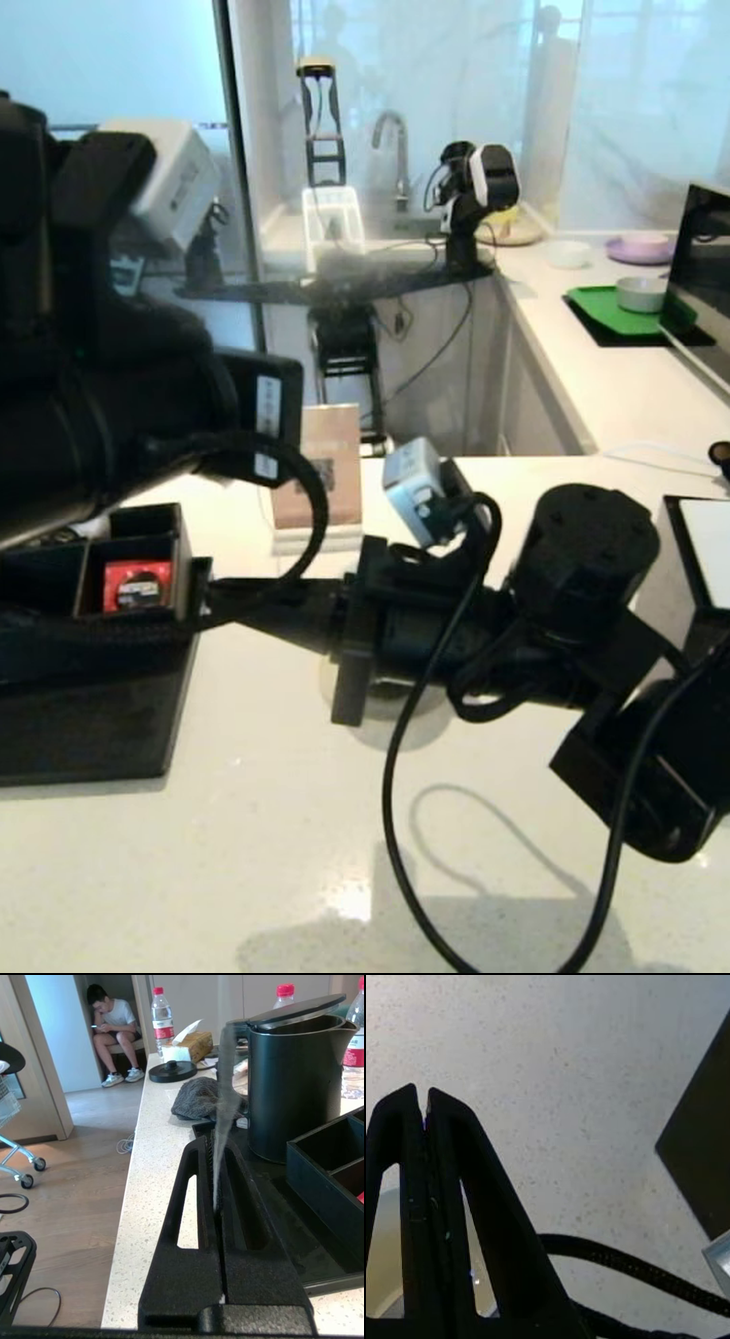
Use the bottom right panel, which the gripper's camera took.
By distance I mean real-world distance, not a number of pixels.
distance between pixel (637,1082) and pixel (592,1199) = 13 cm
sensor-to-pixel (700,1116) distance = 48 cm
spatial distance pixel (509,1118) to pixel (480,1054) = 7 cm
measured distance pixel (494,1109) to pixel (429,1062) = 7 cm
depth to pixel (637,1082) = 59 cm
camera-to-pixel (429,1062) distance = 56 cm
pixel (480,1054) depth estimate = 57 cm
